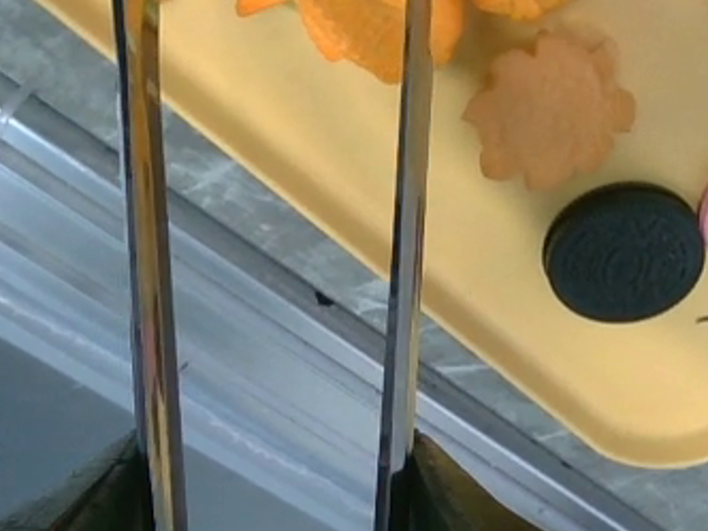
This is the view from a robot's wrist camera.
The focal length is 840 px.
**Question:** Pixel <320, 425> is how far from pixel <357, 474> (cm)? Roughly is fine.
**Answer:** 3

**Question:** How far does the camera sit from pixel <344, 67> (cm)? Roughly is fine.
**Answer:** 24

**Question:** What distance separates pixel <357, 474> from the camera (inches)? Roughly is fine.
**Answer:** 14

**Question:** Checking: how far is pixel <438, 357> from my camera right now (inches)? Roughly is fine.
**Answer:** 12

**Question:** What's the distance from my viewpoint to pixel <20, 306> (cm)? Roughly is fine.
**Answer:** 30

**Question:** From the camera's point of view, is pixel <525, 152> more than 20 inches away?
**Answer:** no

